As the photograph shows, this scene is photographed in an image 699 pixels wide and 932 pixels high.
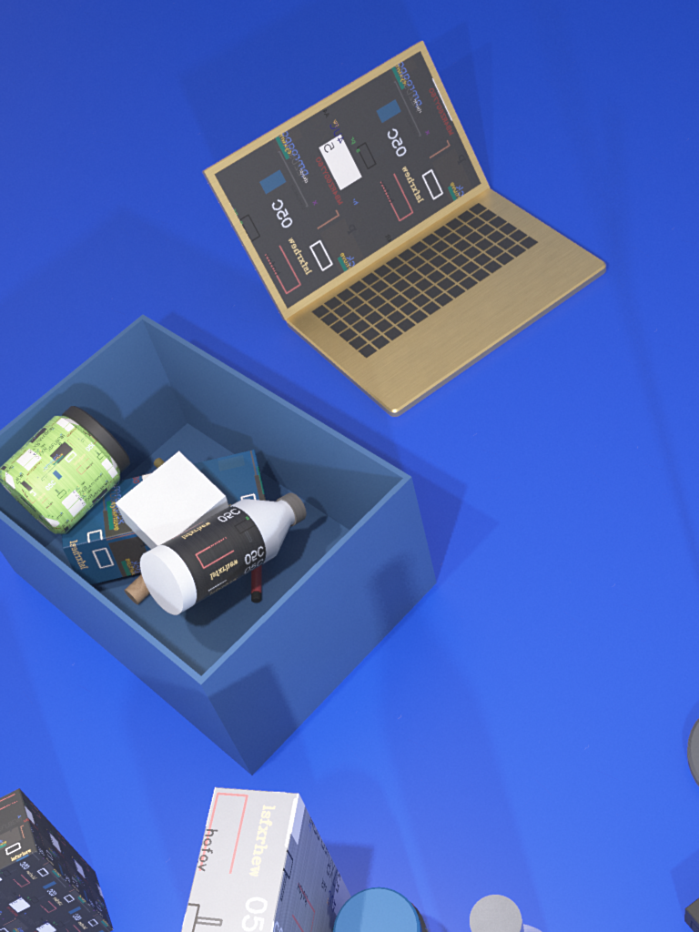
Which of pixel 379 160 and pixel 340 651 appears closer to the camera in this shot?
pixel 340 651

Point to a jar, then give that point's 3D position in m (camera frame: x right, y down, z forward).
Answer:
(65, 469), at (-0.270, 0.003, 1.172)

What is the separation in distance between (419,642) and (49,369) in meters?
0.624

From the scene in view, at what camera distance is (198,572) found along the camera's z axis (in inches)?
43.30

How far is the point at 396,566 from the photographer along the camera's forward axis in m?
1.148

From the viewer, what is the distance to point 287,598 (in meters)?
1.037

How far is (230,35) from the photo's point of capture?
193.9cm

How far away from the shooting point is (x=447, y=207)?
61.09 inches

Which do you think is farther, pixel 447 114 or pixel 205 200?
pixel 205 200

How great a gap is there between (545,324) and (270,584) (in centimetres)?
44.7

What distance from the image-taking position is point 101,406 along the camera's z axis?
1.308 metres

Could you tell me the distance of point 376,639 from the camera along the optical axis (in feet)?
3.886

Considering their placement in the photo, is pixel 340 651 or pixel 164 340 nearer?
pixel 340 651

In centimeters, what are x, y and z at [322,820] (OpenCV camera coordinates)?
(-2.4, 31.2, 108.9)

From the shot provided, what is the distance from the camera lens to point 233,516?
1.141m

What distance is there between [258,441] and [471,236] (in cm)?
41.9

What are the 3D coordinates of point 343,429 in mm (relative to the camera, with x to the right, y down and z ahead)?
(-7, -41, 1374)

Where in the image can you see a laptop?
(392, 235)

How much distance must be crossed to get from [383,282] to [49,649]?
58.5 cm
